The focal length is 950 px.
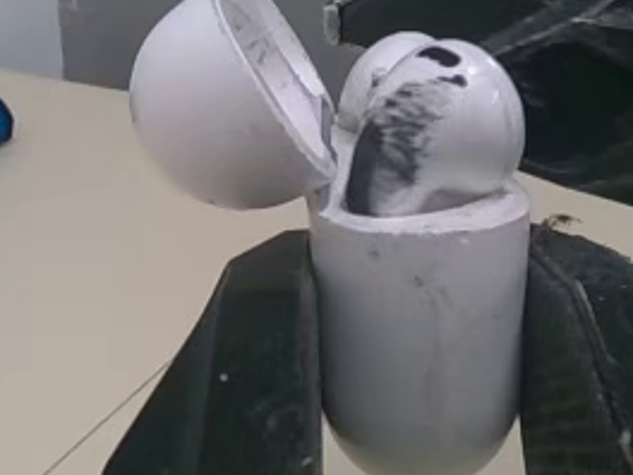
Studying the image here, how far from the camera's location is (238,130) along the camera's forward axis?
0.256ft

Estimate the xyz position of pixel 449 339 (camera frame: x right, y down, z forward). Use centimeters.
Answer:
(1.1, 0.9, 8.0)

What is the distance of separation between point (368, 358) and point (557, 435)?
0.056 feet

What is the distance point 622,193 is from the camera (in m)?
0.089

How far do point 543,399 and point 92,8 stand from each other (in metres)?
0.849

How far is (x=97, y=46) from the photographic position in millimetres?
877

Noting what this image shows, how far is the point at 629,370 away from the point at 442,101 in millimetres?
26

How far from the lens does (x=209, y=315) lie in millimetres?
77

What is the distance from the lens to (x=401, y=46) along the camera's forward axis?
8.1 cm

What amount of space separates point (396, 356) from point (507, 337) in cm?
1.0

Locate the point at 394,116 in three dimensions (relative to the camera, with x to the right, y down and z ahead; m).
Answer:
(0.007, -0.010, 0.078)

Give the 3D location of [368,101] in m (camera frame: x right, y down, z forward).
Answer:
(0.004, -0.012, 0.081)

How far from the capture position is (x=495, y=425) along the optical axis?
85 millimetres

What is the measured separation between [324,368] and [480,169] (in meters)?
0.023

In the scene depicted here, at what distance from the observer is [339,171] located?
0.081 m

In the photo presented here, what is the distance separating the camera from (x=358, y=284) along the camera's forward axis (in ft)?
0.264

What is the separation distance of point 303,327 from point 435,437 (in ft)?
0.058

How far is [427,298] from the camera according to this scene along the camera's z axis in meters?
0.079
